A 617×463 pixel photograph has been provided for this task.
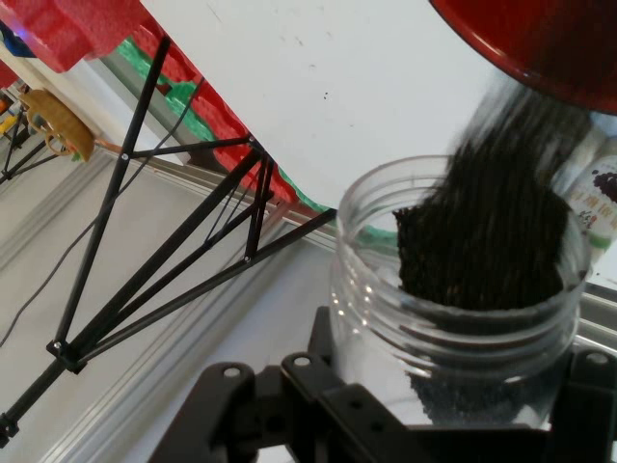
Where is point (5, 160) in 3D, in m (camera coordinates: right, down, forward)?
(-1.730, -0.410, 3.359)

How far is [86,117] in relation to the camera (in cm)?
184.3

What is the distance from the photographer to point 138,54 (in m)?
1.077

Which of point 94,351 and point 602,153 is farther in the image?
point 94,351

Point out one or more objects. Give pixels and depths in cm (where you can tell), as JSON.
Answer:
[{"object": "red bowl", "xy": [540, 38], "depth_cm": 23.7}, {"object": "clear jar", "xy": [386, 299]}]

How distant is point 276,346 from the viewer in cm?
100.8

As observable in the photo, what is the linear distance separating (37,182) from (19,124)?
746 mm

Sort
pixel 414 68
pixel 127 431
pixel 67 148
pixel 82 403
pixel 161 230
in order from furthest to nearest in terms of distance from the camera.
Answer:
pixel 67 148 → pixel 161 230 → pixel 82 403 → pixel 127 431 → pixel 414 68

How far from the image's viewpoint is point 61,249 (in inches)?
88.74

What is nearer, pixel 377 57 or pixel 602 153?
pixel 602 153

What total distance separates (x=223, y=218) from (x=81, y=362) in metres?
0.636

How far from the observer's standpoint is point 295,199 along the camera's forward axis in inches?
44.21

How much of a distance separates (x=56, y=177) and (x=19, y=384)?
1369mm

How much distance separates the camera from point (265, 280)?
3.798ft

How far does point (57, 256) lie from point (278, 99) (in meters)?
1.870

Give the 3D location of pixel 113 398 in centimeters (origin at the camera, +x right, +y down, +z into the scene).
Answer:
(-35.6, 30.4, 107.2)

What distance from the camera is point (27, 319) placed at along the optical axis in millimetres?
1934

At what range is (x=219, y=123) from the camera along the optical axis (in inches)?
40.97
